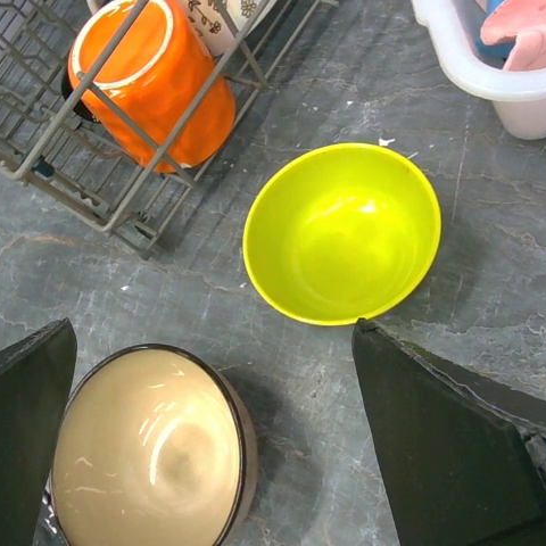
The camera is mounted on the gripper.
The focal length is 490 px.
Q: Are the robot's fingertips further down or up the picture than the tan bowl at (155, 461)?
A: Up.
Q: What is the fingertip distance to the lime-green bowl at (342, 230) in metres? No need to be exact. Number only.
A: 0.20
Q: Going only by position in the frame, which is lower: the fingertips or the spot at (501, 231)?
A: The fingertips.
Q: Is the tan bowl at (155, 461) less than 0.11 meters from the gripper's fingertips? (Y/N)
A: N.
